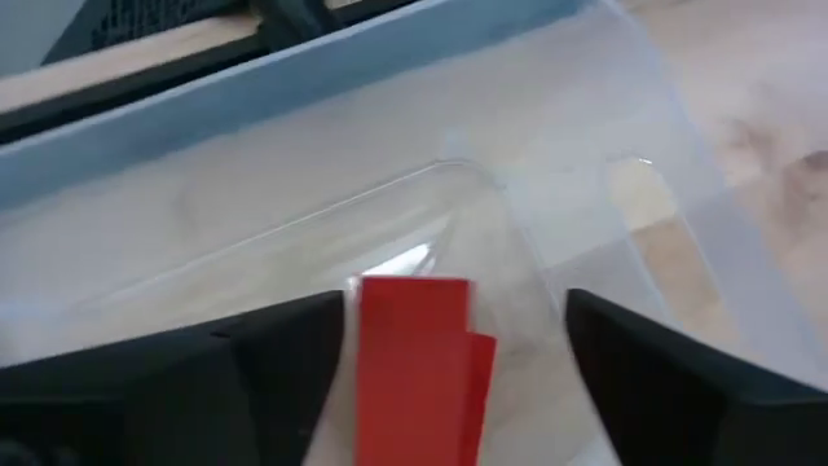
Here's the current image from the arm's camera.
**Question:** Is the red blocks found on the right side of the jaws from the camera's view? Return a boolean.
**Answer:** False

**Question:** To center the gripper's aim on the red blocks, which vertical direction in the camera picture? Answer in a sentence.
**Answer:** In the wrist camera frame, the gripper points at the red blocks by going down.

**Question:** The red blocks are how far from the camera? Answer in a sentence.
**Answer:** The red blocks lie at roughly 13.1 cm from the camera.

